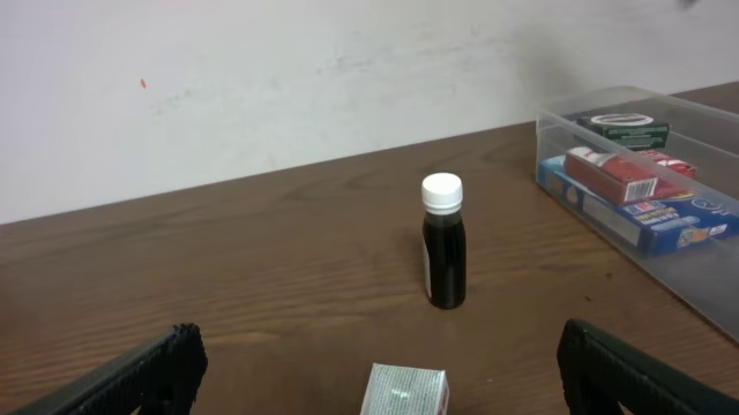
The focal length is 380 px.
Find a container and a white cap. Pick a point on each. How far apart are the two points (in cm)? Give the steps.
Container: pixel (694, 263), depth ≈ 27.3 cm
White cap: pixel (442, 183), depth ≈ 27.8 cm
Offset in the image plane ≈ 19.4 cm
Depth offset = 27.8 - 27.3 = 0.5 cm
Distance = √(offset in the image plane² + depth offset²) = √(19.4² + 0.5²) = 19.4 cm
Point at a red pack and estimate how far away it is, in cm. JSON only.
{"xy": [614, 179], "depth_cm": 34.4}
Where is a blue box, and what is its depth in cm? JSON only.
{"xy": [663, 225], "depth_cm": 29.4}
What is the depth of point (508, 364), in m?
0.270
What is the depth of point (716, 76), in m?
0.677
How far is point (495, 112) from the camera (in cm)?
63.2
